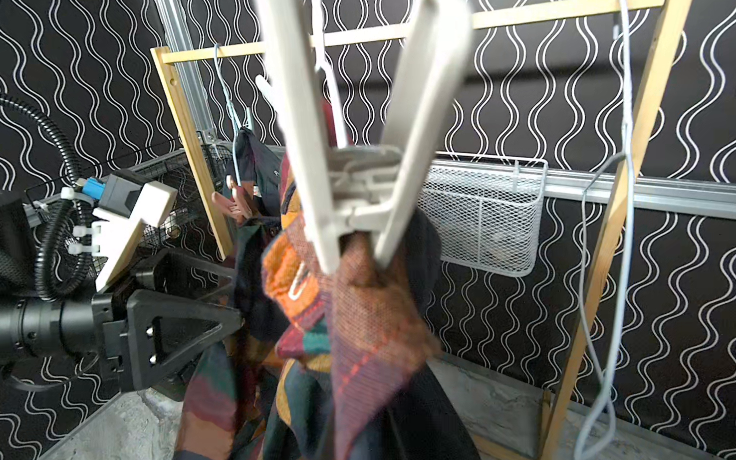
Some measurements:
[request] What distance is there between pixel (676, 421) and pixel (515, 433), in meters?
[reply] Just about 0.255 meters.
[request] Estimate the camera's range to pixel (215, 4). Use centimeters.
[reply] The depth is 67.2 centimeters.
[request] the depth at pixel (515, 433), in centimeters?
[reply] Estimated at 58.5 centimeters.
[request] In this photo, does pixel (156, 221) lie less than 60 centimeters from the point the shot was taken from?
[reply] yes
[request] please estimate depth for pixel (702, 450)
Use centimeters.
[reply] 55.4 centimeters, roughly.
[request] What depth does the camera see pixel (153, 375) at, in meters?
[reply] 0.266 meters, roughly.
